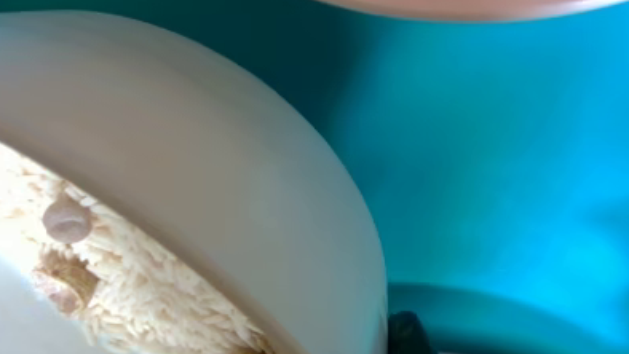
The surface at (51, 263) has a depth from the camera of 5 inches.
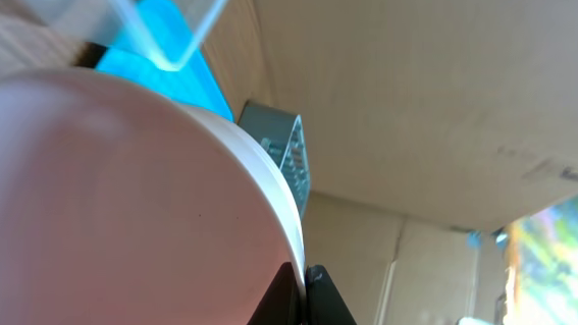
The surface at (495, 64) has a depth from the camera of 20 inches.
